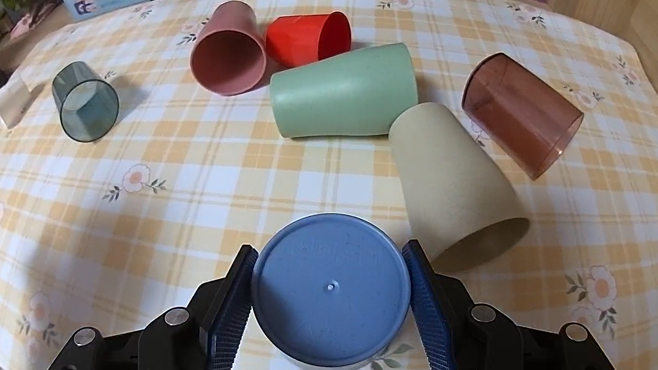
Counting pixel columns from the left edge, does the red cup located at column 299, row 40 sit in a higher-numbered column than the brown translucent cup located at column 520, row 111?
no
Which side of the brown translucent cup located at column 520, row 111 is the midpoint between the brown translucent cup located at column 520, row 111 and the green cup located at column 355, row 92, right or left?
left
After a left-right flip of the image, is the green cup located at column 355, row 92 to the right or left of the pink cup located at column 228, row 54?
left
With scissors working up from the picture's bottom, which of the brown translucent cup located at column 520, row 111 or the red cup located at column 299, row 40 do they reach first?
the brown translucent cup
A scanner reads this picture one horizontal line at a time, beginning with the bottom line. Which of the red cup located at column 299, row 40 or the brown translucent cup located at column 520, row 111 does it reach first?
the brown translucent cup
